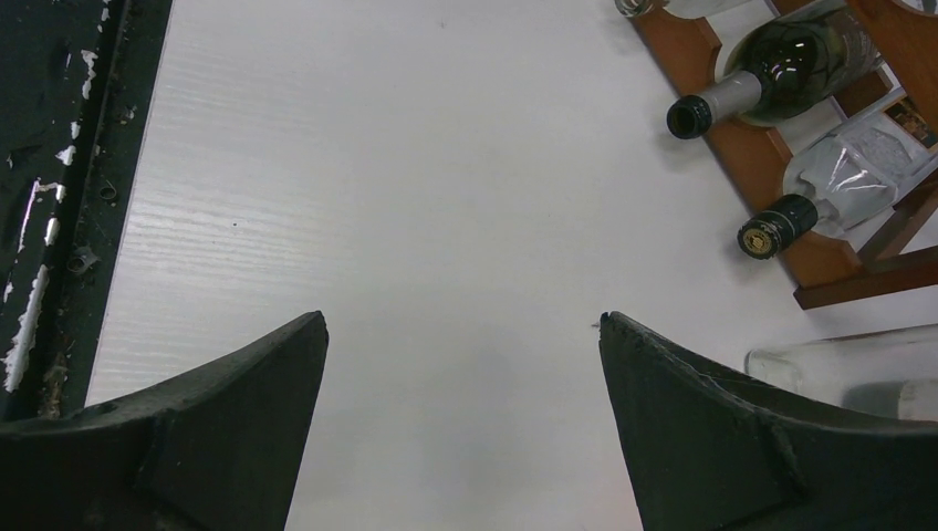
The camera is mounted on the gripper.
Which way must the camera pan, left or right, for the black cap at pixel (787, 220) to arrive at the middle of the frame?
Answer: right
Would you agree or disagree that, from the camera's view, the black cap at pixel (787, 220) is not on the gripper's right?
Answer: disagree
